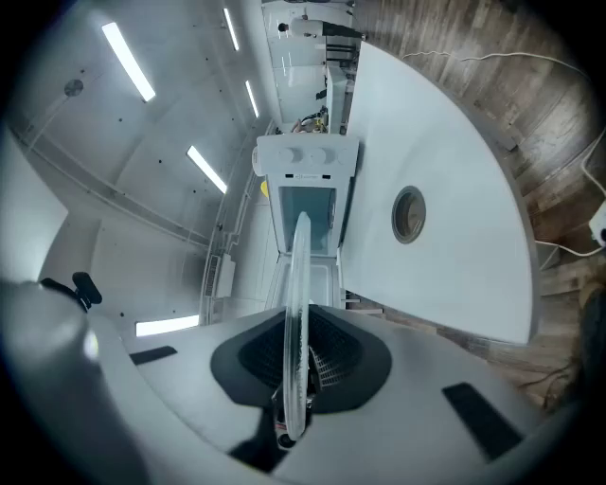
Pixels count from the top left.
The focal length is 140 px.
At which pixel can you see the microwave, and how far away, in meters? <309, 204>, 0.70 m
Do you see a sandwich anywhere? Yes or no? No
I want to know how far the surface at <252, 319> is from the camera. The surface at <252, 319> sits about 0.08 m away.
